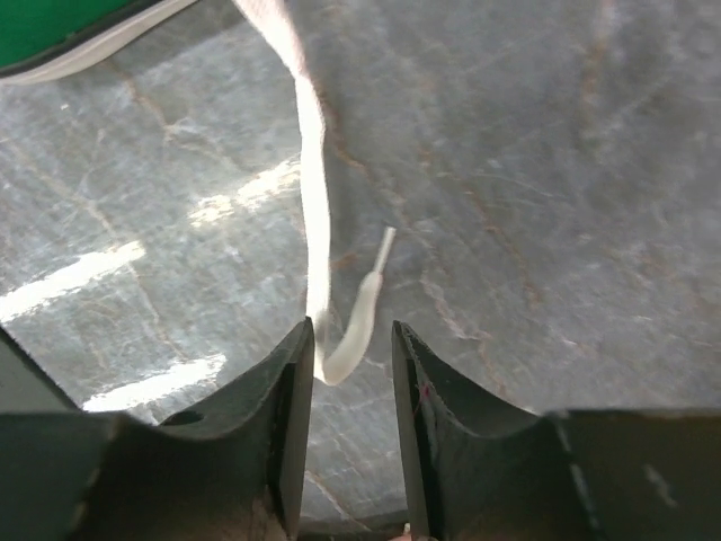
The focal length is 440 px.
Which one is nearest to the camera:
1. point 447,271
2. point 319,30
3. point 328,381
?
point 319,30

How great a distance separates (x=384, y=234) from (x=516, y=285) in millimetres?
53

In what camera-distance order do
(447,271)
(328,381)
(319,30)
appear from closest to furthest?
(319,30) → (447,271) → (328,381)

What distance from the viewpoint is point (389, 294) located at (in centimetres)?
16.9

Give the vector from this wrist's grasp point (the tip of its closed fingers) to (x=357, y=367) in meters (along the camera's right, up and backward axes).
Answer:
(0.002, -0.020, -0.038)

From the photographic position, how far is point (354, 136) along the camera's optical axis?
14.2 centimetres

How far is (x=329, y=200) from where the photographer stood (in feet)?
0.50

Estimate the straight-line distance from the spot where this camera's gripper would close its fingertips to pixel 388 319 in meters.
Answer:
0.03

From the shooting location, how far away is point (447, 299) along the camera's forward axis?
6.64 inches

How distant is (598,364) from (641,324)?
23 millimetres

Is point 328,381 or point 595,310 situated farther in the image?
point 328,381

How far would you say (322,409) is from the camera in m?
0.20

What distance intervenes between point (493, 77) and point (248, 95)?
7.6cm

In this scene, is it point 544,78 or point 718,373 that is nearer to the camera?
point 544,78

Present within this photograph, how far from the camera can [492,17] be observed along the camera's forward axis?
124 mm

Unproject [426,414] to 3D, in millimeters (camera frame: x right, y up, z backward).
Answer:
(13, -26, -81)

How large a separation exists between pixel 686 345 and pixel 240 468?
18.5cm

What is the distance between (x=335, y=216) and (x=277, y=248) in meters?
0.03

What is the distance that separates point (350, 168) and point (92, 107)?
0.09 metres

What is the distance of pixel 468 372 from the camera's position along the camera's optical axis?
18.5 centimetres

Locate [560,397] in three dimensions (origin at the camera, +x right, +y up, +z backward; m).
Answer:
(0.087, -0.054, -0.188)

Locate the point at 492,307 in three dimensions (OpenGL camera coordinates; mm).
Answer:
(52, -14, -169)

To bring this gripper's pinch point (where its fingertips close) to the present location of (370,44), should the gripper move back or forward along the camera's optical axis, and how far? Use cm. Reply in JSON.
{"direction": "back", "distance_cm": 2.0}

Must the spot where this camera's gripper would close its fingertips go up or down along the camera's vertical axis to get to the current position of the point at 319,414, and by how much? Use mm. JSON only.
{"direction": "down", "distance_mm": 44}

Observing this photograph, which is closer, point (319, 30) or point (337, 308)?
point (319, 30)

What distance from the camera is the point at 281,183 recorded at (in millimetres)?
151

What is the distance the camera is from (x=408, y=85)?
0.439ft
